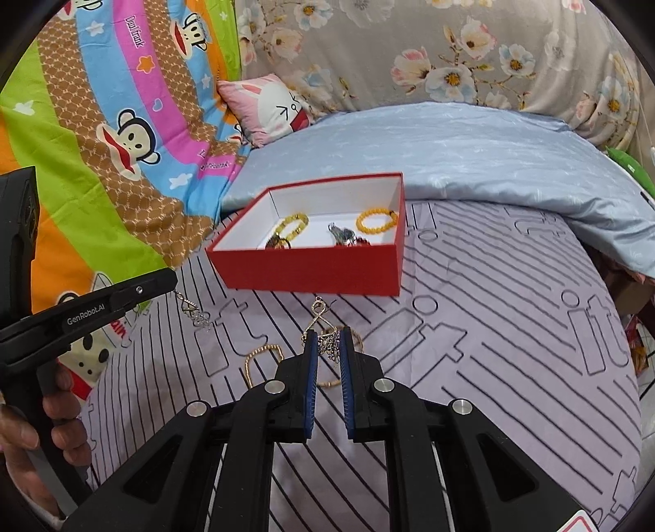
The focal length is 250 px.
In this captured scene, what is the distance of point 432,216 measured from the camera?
0.347 metres

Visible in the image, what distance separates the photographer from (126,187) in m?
0.376

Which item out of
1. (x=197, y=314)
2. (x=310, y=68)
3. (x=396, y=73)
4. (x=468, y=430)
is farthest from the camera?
(x=310, y=68)

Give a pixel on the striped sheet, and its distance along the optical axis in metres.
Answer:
(511, 327), 0.189 metres

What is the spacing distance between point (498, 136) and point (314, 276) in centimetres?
69.2

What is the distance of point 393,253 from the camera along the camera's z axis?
21.9 centimetres

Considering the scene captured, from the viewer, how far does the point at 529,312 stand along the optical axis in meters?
0.192

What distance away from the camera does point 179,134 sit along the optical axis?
0.567 meters

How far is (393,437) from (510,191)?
41.7 cm

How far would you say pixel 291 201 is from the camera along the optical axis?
0.421 metres

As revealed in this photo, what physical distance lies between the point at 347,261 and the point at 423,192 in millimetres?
226

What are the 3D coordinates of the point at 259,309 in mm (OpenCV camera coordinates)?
(-81, 40, 287)

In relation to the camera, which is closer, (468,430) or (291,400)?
(468,430)

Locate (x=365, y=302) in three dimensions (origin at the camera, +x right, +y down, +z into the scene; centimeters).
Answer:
(3.8, 2.7, 25.9)

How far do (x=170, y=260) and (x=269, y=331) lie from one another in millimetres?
352

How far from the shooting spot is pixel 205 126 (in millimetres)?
671

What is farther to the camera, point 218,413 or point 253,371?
point 253,371

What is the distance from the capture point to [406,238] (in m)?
0.322
